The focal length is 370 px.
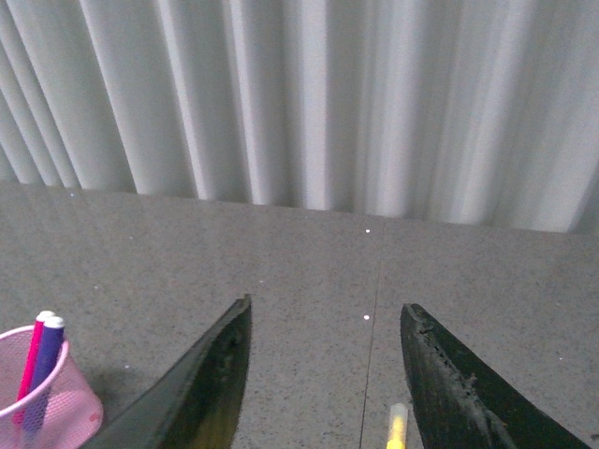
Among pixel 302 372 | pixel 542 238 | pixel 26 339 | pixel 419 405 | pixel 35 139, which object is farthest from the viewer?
pixel 35 139

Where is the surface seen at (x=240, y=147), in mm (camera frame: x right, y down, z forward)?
(-109, -151, 687)

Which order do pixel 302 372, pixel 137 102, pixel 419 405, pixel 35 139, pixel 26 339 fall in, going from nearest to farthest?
pixel 419 405, pixel 26 339, pixel 302 372, pixel 137 102, pixel 35 139

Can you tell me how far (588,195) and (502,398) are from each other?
2.083 ft

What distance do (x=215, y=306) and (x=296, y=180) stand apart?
0.997 ft

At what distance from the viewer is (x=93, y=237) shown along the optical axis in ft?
2.040

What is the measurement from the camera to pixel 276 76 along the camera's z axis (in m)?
0.597

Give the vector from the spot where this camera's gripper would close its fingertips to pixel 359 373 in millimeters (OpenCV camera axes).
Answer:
(55, 127, 284)

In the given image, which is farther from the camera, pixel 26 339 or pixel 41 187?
pixel 41 187

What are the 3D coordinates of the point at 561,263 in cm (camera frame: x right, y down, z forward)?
(37.4, 4.9, 52.8)

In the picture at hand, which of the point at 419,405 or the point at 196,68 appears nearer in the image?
the point at 419,405

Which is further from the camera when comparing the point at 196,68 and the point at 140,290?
the point at 196,68

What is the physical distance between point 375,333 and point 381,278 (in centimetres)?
10.0

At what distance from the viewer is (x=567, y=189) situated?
21.93 inches

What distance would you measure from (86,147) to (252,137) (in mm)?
351

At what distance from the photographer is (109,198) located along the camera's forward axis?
28.94 inches

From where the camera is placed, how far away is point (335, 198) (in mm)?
668

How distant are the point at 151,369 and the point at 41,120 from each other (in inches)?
22.88

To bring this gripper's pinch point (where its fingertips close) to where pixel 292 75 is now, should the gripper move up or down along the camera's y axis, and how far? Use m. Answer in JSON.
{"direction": "up", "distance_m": 0.267}

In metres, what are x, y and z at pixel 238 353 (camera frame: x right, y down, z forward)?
(-0.013, 0.026, 0.078)

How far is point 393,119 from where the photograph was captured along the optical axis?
57.2 centimetres

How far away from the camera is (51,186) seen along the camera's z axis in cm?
78.6

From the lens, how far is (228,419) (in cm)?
7.6

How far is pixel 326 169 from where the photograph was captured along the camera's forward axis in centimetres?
63.1

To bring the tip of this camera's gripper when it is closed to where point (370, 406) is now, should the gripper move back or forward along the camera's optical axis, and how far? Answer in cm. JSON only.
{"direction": "forward", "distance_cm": 25.3}

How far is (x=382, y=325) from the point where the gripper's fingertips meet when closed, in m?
0.362

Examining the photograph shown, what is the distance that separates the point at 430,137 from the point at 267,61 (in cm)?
28.5
